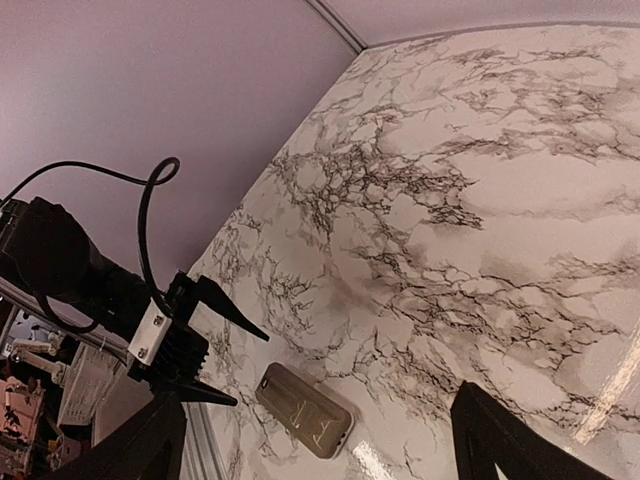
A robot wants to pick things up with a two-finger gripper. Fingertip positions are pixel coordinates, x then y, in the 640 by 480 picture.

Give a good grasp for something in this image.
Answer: [[287, 436], [319, 377]]

